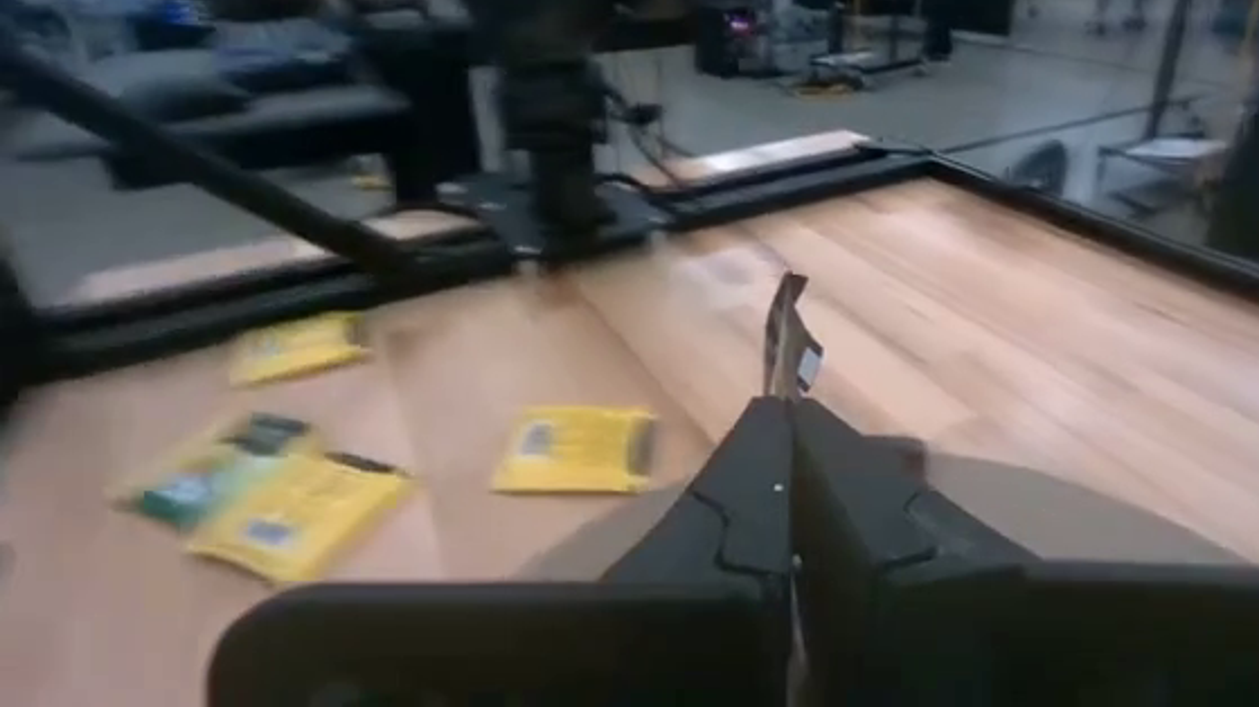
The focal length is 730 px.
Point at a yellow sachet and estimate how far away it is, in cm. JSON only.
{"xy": [577, 451], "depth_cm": 36.8}
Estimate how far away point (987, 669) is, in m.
0.044
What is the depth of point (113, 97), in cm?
41.1
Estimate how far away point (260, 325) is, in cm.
48.9
